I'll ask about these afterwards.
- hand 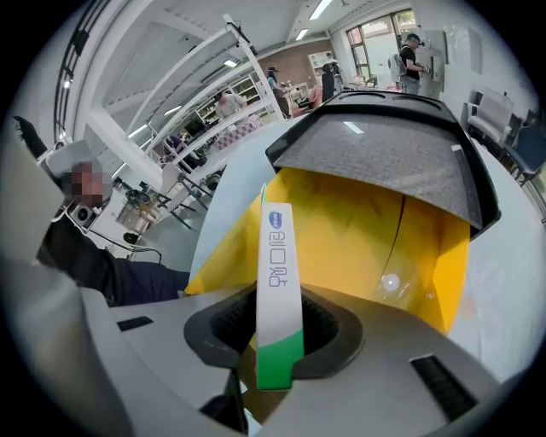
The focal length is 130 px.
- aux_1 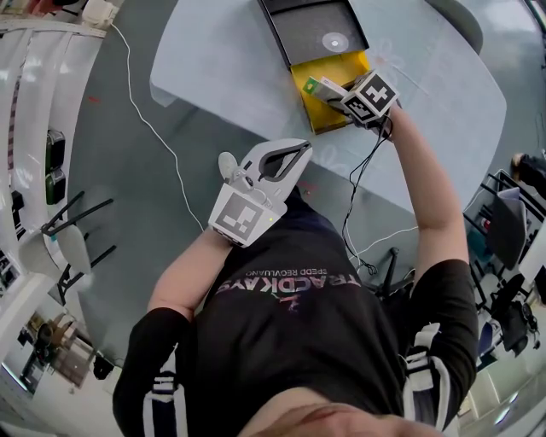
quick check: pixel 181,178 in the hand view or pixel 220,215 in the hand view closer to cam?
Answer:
Pixel 220,215 in the hand view
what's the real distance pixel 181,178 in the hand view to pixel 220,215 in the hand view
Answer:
Around 58.6 in
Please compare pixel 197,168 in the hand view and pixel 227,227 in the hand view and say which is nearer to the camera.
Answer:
Pixel 227,227 in the hand view
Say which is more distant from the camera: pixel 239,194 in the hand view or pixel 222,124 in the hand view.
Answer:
Pixel 222,124 in the hand view
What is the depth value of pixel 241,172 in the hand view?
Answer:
Around 11.7 in
